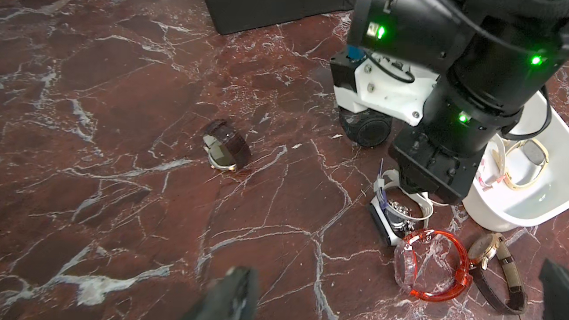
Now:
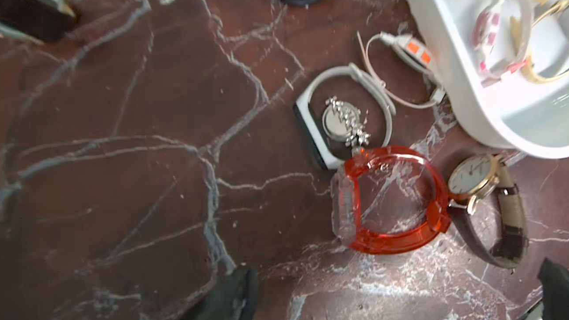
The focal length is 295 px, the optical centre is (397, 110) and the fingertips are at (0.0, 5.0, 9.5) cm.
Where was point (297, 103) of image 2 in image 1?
[371, 202]
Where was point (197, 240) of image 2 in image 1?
[309, 294]
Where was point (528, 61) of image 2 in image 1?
[507, 175]
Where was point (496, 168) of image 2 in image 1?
[496, 241]
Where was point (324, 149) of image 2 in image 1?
[390, 230]
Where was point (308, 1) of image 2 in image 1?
[373, 144]
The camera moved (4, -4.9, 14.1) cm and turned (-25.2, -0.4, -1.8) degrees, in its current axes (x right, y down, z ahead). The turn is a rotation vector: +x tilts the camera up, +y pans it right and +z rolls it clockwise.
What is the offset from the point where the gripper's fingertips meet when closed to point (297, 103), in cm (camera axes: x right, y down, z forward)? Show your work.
Match in image 1: (371, 202)
Lens distortion: small
Corrected for the turn = (371, 202) rotated by (25.2, 0.4, 1.8) degrees = (373, 68)
Shift in x = 373 - 297 = 76 px
Pixels from centre = 373 - 397 = -24 px
Depth = (focal length * move right - pixels from centre * move ahead) / shift = (295 * 4 - (-24) * 14.1) / 76 = (1180 - (-338.4)) / 76 = 1518.4 / 76 = 20.0 cm
Right of the camera = (x - centre x) * depth / focal length = (297 - 397) * 20.0 / 295 = -6.8 cm
Down from the camera = (y - centre y) * depth / focal length = (103 - 110) * 20.0 / 295 = -0.5 cm
From the fingertips = (right, down, depth) - fingertips = (-6.8, -0.5, 20.0) - (0.0, 5.0, 9.5) = (-6.8, -5.5, 10.5) cm
Between the fingers? no
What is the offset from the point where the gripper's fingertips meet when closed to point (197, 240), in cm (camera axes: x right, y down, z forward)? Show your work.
Match in image 1: (309, 294)
Lens distortion: small
Corrected for the turn = (309, 294) rotated by (25.2, 0.4, 1.8) degrees = (321, 143)
Shift in x = 321 - 197 = 124 px
Pixels from centre = 321 - 397 = -76 px
Depth = (focal length * move right - pixels from centre * move ahead) / shift = (295 * 4 - (-76) * 14.1) / 124 = (1180 - (-1071.6)) / 124 = 2251.6 / 124 = 18.2 cm
Right of the camera ~ -12.4 cm
Down from the camera ~ 7.5 cm
From the fingertips = (right, down, depth) - fingertips = (-12.4, 7.5, 18.2) - (0.0, 5.0, 9.5) = (-12.4, 2.5, 8.7) cm
Between the fingers? no
